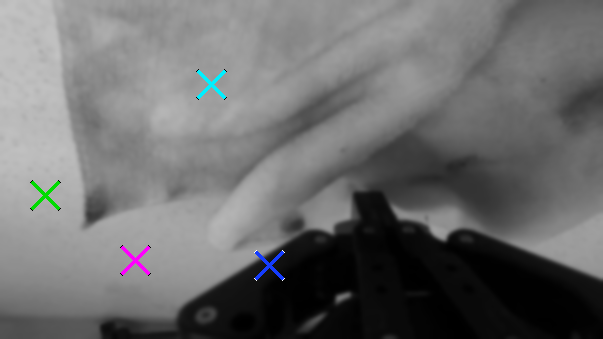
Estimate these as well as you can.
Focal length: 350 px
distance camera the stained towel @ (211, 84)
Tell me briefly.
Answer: Approximately 141 millimeters.
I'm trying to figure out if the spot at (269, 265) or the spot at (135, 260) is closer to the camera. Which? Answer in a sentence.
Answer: The spot at (269, 265) is closer to the camera.
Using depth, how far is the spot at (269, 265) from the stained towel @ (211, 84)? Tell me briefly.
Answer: Around 78 millimeters.
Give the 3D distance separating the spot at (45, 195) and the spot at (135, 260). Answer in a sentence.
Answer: It comes to 111 millimeters.
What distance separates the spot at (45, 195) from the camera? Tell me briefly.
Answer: Estimated at 221 millimeters.
